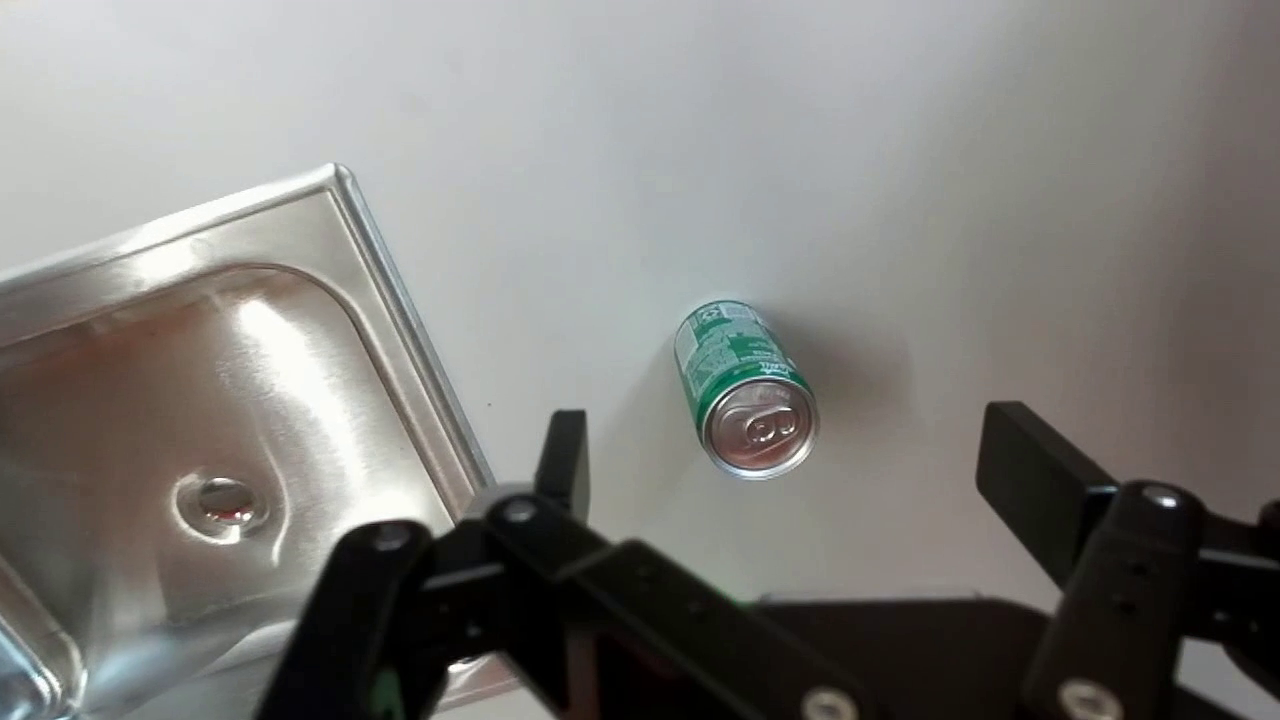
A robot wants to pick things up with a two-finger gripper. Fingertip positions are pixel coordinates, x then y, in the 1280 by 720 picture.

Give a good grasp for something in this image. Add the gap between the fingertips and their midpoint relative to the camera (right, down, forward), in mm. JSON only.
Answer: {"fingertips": [[676, 431], [819, 366]], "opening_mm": 77, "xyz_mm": [50, 24, 363]}

